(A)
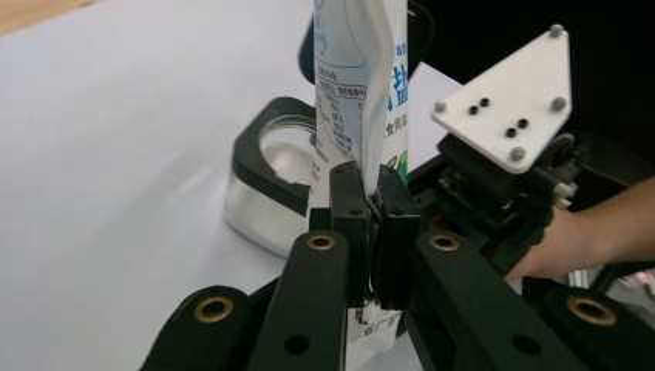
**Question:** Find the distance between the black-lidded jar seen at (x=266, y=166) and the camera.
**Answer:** About 19.1 centimeters

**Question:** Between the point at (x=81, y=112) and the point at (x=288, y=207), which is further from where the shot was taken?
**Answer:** The point at (x=81, y=112)

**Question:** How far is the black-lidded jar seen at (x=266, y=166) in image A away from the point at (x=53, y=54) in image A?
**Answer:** About 24.5 centimeters

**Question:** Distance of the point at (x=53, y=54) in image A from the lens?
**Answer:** About 28.6 centimeters

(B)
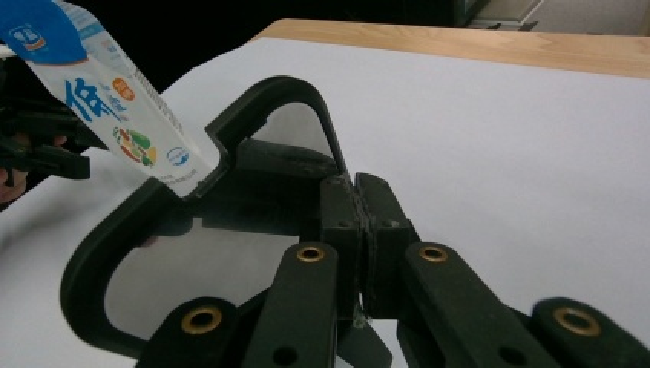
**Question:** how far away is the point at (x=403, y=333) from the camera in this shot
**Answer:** About 7.6 centimeters

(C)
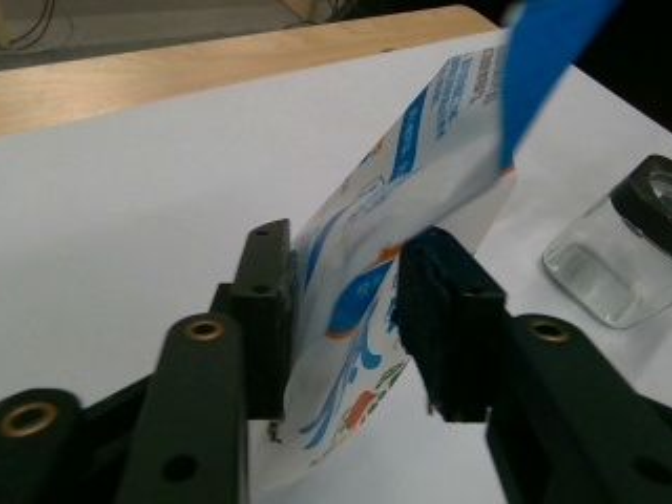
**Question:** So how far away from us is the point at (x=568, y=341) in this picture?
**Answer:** About 7.1 centimeters

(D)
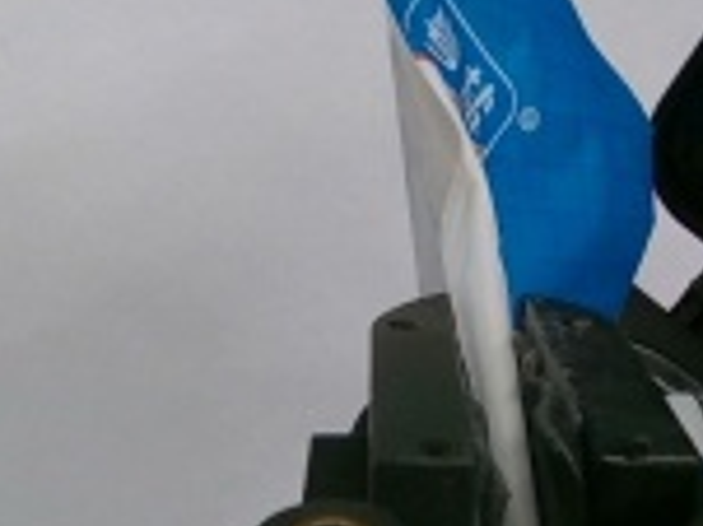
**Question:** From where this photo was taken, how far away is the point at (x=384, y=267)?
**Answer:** About 28.4 centimeters

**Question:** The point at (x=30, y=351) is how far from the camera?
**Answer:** About 24.9 centimeters

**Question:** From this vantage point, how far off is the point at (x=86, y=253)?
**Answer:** About 27.0 centimeters

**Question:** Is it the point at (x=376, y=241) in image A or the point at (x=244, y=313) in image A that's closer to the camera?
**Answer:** The point at (x=244, y=313) in image A

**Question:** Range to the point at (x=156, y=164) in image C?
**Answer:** About 27.0 centimeters

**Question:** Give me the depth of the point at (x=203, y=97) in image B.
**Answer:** About 46.4 centimeters

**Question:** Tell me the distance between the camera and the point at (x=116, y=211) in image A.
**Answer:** About 23.1 centimeters

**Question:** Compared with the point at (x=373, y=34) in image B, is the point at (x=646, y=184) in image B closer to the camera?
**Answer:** Yep

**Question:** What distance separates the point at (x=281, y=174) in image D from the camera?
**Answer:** About 29.8 centimeters

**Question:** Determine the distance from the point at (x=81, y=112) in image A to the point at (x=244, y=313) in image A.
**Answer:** About 28.6 centimeters

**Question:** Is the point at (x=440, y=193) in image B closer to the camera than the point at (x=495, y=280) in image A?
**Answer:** Nope

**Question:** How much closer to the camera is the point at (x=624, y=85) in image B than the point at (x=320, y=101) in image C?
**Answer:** 12.6 centimeters

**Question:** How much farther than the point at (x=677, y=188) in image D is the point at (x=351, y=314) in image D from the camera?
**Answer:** About 8.6 centimeters

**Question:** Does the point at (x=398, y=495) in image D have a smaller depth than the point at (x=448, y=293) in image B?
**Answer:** Nope

